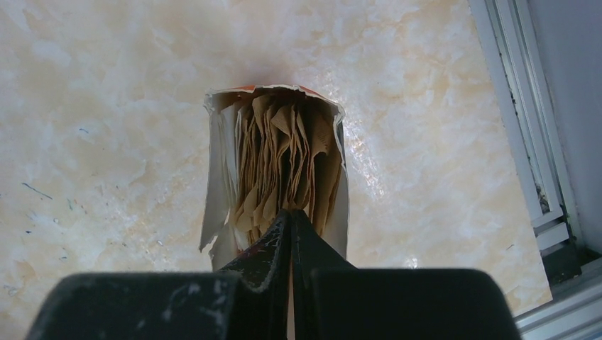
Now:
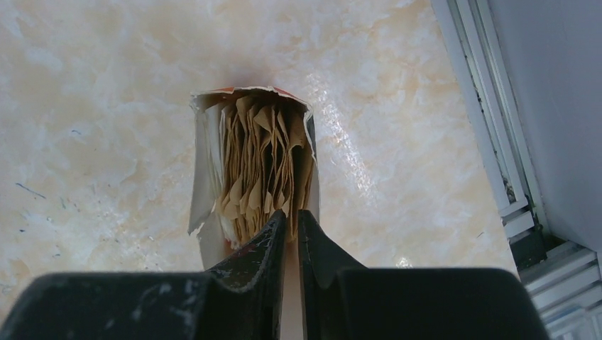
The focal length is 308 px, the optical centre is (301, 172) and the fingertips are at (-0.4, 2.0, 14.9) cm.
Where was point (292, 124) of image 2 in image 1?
[314, 127]
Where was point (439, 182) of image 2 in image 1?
[467, 190]
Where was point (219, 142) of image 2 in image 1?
[235, 147]
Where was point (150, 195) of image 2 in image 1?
[159, 198]
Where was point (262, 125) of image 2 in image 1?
[280, 127]
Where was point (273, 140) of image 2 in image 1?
[291, 145]
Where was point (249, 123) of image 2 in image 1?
[266, 126]
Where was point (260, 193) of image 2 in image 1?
[276, 204]
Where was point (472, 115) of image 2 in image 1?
[506, 118]
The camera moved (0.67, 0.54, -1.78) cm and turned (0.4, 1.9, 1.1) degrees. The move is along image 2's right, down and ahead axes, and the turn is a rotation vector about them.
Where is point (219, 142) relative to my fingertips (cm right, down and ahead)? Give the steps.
Match in image 1: (235, 147)
Lens distortion: small
With the camera's turn undone = (235, 147) rotated by (-0.4, -1.9, -1.1) degrees = (224, 150)
Parallax in y = 150 - 142 = 8 px, too small to triangulate
Estimated depth ~ 15.9 cm
Right of the camera = (x - centre x) * depth / focal length = (219 - 301) * 15.9 / 308 = -4.2 cm
Down from the camera = (y - centre y) * depth / focal length = (142 - 172) * 15.9 / 308 = -1.5 cm
From the fingertips = (right, down, depth) - fingertips = (-4.2, -1.5, 15.9) - (-0.4, 2.0, 14.9) = (-3.8, -3.5, 1.0) cm
Between the fingers? no
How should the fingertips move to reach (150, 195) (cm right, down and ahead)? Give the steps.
Match in image 1: (159, 198)
Lens distortion: small
With the camera's turn undone = (159, 198) rotated by (-0.4, -1.9, -1.1) degrees = (147, 203)
Parallax in y = 203 - 195 = 8 px, too small to triangulate
Estimated depth ~ 27.0 cm
Right of the camera ~ -13.4 cm
Down from the camera ~ 2.1 cm
From the fingertips = (right, down, depth) - fingertips = (-13.4, 2.1, 27.0) - (-0.4, 2.0, 14.9) = (-13.0, 0.1, 12.1) cm
Between the fingers? no
